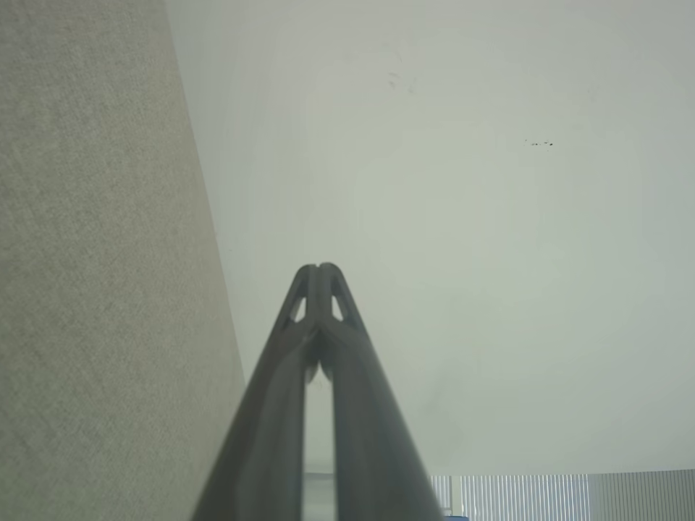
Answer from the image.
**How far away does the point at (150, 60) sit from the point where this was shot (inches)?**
Looks like 9.9 in.

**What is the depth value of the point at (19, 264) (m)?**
About 0.148 m from the camera.

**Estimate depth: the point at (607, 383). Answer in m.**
I'd say 0.720 m.

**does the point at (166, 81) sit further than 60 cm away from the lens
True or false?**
False

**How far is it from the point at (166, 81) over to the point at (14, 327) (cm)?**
Looks like 22.0 cm.

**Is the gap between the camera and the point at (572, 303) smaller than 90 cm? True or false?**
True

